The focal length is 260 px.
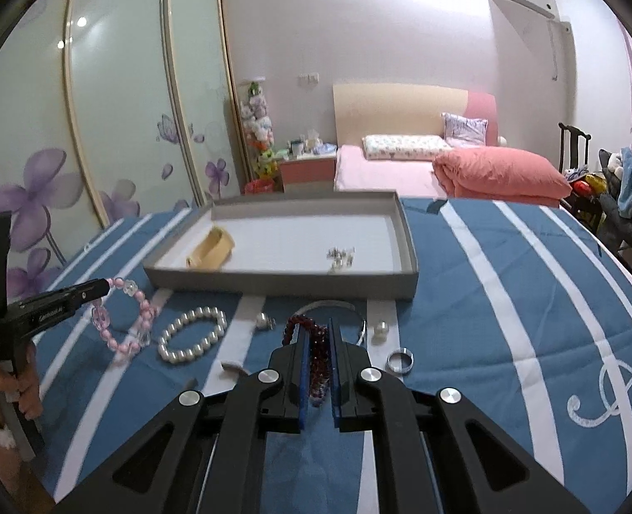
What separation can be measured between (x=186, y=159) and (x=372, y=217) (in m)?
1.524

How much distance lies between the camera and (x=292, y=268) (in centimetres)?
30.0

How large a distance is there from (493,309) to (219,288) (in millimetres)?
292

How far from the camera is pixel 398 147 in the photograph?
1.634m

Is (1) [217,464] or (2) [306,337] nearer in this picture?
(1) [217,464]

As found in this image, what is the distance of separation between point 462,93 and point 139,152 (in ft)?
7.890

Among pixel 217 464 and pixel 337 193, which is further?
pixel 337 193

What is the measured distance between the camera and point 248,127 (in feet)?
6.317

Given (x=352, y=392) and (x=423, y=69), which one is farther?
(x=423, y=69)

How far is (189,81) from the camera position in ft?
4.269

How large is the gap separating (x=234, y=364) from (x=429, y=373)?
15.7 cm

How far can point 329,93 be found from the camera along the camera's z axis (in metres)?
1.866

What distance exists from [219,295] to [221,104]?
6.854 ft

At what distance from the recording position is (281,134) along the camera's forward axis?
2116mm

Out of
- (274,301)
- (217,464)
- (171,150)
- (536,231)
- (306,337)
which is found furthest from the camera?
(171,150)

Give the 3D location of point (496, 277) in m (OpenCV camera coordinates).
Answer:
(0.208, 0.023, 0.244)

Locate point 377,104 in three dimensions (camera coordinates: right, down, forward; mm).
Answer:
(499, -1259, 1816)

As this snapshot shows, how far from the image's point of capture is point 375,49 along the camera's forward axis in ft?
5.192

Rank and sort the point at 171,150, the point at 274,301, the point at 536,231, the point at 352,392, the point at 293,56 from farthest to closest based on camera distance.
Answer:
1. the point at 293,56
2. the point at 171,150
3. the point at 536,231
4. the point at 274,301
5. the point at 352,392

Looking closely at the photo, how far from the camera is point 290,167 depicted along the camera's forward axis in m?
1.961

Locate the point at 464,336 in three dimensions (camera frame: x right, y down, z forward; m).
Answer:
(0.131, 0.069, 0.192)

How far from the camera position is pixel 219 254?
0.300 meters

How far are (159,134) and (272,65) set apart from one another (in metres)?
1.241
